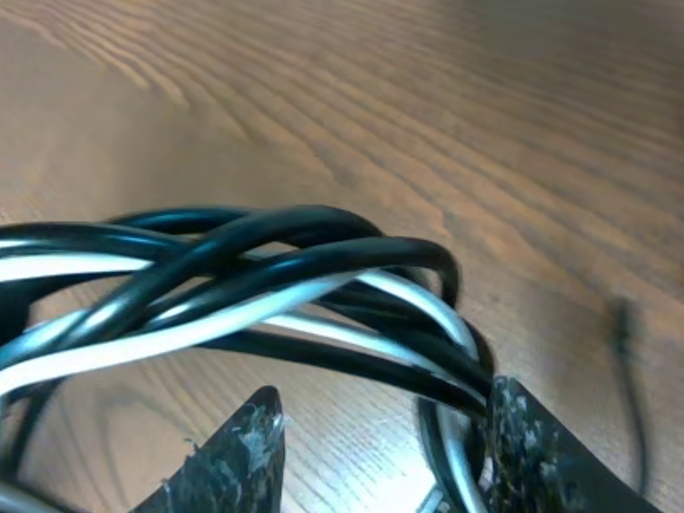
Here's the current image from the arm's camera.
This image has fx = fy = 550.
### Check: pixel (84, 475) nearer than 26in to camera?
yes

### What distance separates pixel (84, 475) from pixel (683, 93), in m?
0.437m

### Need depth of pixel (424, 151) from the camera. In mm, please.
310mm

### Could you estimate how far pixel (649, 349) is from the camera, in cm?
22.9cm

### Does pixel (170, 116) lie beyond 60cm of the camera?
no

